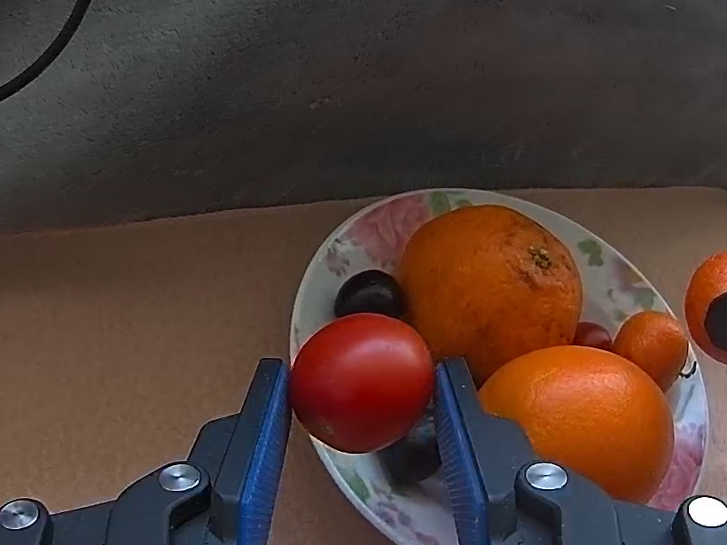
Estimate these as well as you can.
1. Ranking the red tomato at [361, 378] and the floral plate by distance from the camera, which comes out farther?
The floral plate.
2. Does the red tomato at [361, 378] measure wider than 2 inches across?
No.
